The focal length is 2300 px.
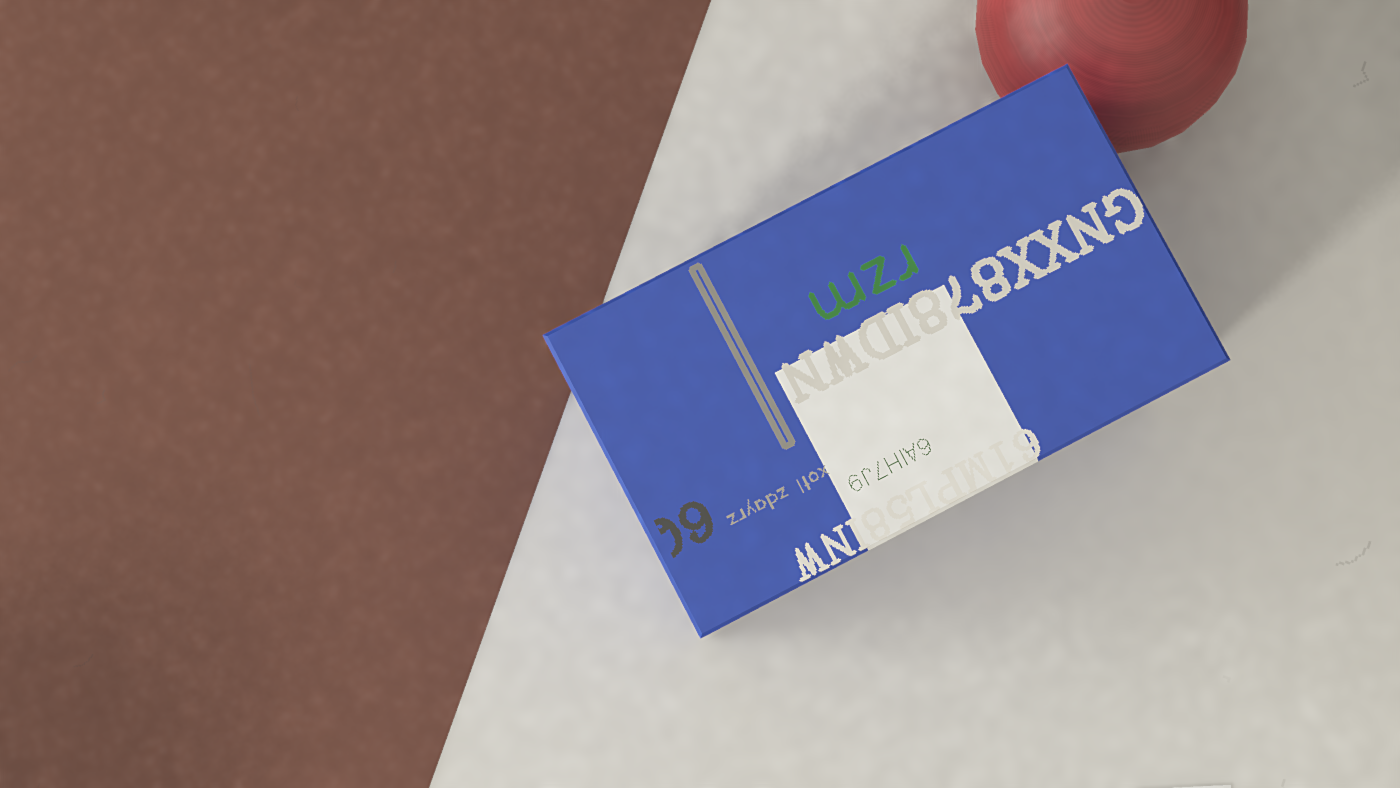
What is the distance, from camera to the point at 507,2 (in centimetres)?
56.8

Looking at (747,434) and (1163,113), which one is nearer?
(747,434)

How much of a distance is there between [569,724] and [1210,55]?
215 mm

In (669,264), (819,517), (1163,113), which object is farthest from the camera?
(669,264)

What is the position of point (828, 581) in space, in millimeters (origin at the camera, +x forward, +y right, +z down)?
(554, 31, 45)

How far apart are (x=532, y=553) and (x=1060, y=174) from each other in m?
0.162

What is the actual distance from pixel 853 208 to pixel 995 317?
0.037 metres

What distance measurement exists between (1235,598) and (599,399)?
0.177 m

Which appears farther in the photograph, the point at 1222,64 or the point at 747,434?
the point at 1222,64

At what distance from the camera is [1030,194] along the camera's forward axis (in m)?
0.475

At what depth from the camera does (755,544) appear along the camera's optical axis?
46.8cm

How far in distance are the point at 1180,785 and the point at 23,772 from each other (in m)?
0.276

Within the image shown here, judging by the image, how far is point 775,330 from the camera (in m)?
0.473

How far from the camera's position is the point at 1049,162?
0.476m

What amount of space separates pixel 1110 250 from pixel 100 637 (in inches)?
10.12

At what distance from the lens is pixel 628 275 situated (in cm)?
56.2

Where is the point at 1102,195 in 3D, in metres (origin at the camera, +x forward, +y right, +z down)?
(0.475, 0.083, -0.041)

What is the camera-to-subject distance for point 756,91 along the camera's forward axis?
22.29 inches

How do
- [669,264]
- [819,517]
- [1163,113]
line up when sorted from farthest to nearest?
[669,264] → [1163,113] → [819,517]

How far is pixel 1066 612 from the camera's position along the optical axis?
55.3 cm

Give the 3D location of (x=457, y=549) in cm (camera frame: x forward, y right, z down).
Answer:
(55.4, -5.8, 3.7)

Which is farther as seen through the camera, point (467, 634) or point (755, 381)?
point (467, 634)

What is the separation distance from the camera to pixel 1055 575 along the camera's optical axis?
554 mm
